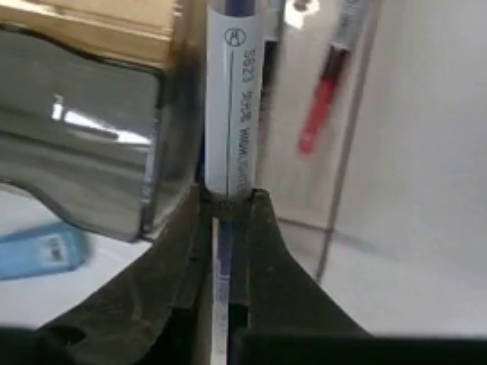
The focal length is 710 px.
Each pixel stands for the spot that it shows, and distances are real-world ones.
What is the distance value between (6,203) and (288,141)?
0.164 metres

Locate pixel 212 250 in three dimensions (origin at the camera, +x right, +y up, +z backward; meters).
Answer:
(-0.005, -0.010, -0.107)

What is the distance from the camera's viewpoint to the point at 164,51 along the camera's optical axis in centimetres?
35.4

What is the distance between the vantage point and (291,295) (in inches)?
3.54

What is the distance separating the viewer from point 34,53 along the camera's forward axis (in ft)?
1.214

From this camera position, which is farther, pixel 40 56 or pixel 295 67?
pixel 40 56

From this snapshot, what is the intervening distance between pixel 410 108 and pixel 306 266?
0.097 meters

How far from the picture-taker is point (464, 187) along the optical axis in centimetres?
34.1

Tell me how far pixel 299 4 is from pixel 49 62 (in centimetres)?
13.6

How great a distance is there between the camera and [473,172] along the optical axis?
0.338 meters

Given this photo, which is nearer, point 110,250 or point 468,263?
point 468,263

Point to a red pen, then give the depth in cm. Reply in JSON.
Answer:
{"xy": [344, 56], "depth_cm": 33.0}

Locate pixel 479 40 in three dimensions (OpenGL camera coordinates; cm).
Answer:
(11.0, 6.6, -32.3)

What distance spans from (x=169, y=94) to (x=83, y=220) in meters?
0.074

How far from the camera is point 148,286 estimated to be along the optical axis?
9.3 cm

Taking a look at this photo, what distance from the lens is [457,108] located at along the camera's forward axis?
33.3 cm

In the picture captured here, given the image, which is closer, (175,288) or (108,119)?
(175,288)

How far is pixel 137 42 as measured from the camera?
35.6 cm
